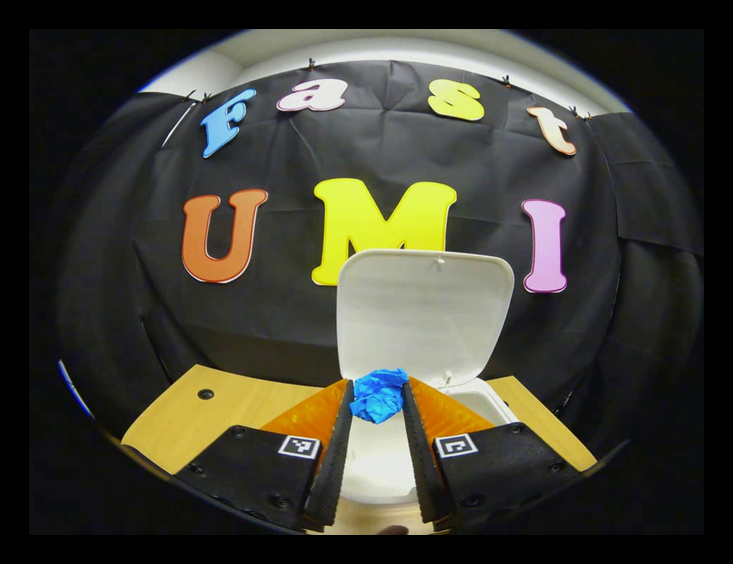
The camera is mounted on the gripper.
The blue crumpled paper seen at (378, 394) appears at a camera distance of 0.122 m.
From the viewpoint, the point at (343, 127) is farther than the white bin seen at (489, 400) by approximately 0.258 m.
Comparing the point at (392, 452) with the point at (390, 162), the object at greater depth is the point at (390, 162).
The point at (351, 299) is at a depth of 0.219 m.
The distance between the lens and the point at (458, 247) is 0.508 m.
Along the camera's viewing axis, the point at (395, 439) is 0.232 m out.
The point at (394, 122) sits 0.462 m from the camera.
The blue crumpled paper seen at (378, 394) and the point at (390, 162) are 0.553 m apart.
